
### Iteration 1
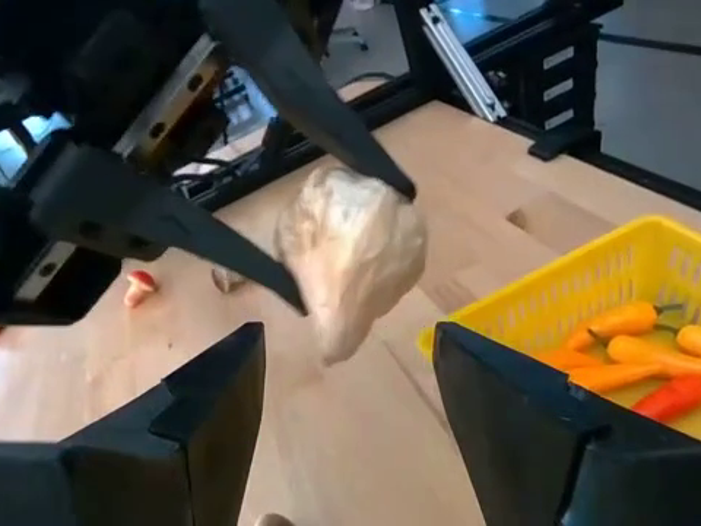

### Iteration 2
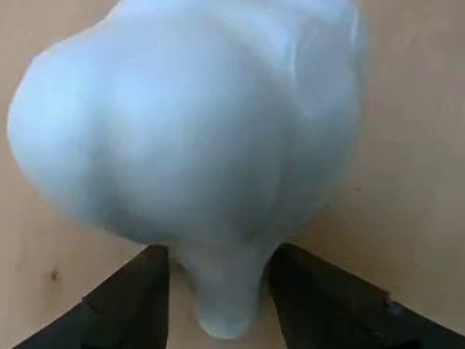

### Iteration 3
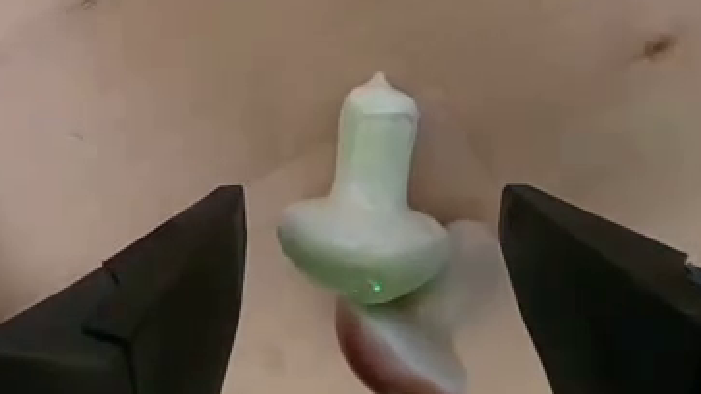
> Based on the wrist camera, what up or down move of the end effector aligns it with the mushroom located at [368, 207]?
Up by 0.5 centimeters
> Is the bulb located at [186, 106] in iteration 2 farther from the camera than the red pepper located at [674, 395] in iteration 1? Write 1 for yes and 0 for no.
0
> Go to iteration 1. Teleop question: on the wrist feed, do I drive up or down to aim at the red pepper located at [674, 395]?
Down
